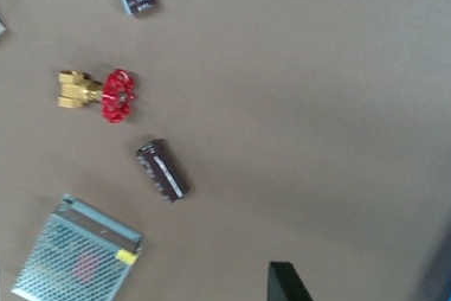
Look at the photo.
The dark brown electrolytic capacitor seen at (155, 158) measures 29 mm across.
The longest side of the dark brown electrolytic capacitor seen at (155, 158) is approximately 65 mm.
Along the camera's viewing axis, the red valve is 432 mm out.
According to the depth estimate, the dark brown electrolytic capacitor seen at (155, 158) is 465 mm from the camera.
